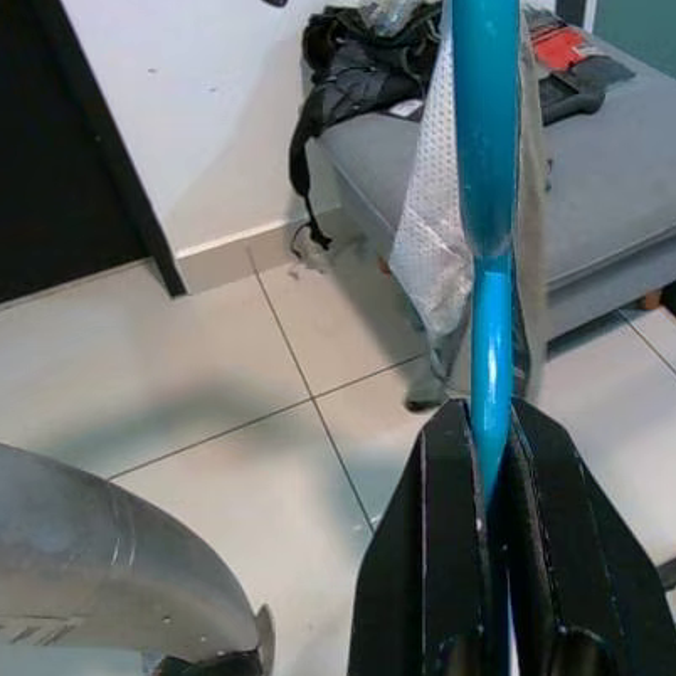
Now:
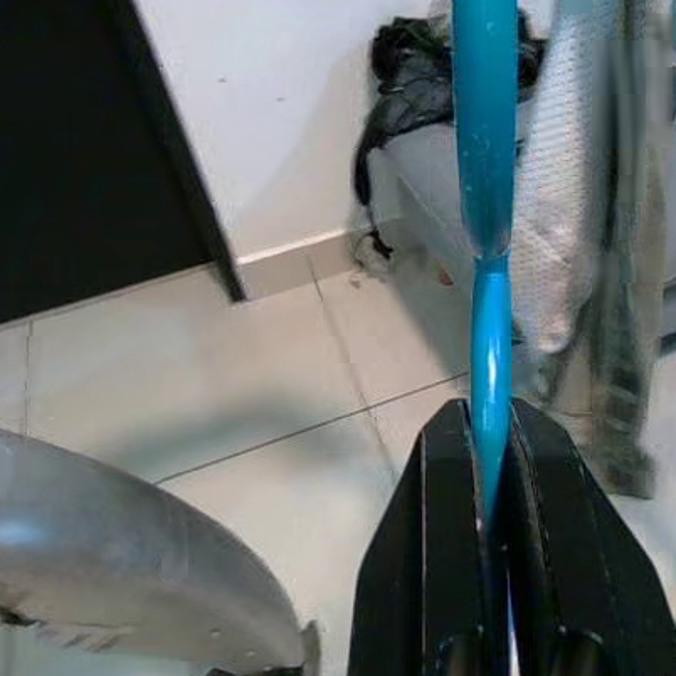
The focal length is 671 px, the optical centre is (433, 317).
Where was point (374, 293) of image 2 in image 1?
[314, 284]
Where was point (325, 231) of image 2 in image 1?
[262, 223]
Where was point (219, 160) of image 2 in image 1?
[151, 153]
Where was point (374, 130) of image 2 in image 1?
[309, 120]
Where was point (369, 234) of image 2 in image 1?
[306, 225]
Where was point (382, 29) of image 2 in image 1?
[313, 18]
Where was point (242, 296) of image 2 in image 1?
[182, 291]
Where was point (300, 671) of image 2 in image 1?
[254, 655]
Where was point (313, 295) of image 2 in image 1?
[254, 288]
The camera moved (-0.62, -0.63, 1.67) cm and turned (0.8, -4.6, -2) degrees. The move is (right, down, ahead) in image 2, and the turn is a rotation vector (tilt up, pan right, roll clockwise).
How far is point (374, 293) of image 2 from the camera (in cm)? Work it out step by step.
Match in image 1: (314, 284)
Lens distortion: small
Without the rotation = (314, 284) rotated by (-0.8, 4.6, 2) degrees = (370, 291)
Shift in x = 370 - 374 = -4 px, too small to triangulate
Depth by eye: about 127.5 cm
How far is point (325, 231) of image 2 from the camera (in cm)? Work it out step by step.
Match in image 1: (262, 223)
Lens distortion: small
Without the rotation = (262, 223) rotated by (-0.8, 4.6, 2) degrees = (322, 229)
Shift in x = 322 - 325 = -3 px, too small to triangulate
Depth by eye: about 125.6 cm
